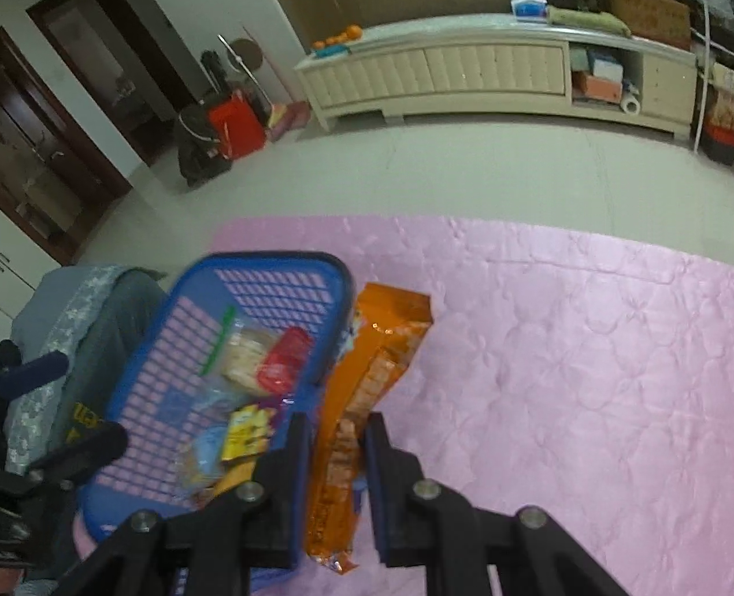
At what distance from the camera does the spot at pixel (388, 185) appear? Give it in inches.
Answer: 47 in.
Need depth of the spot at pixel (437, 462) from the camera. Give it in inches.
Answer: 11 in.
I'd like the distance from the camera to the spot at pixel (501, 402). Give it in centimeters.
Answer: 28 cm.
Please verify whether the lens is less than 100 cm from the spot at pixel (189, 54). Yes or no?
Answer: No.
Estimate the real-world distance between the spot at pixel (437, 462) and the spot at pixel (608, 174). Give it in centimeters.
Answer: 117 cm.
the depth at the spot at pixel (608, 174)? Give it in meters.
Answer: 0.95 m.
